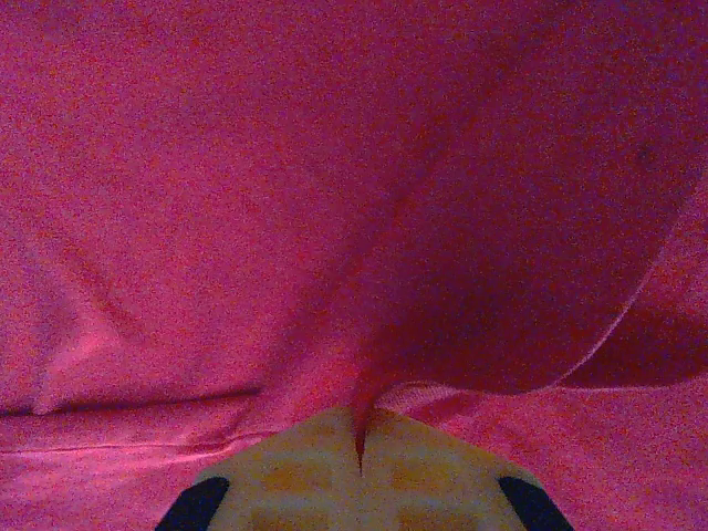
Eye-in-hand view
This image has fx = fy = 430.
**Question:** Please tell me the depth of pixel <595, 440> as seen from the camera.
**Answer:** 5.2 inches

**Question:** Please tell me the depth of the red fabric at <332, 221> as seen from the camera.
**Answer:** 4.6 inches

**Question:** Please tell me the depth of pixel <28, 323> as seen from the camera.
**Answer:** 6.9 inches

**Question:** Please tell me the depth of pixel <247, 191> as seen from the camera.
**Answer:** 4.7 inches

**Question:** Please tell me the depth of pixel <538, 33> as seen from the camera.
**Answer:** 3.4 inches

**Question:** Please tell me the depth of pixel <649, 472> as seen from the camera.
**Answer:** 5.2 inches

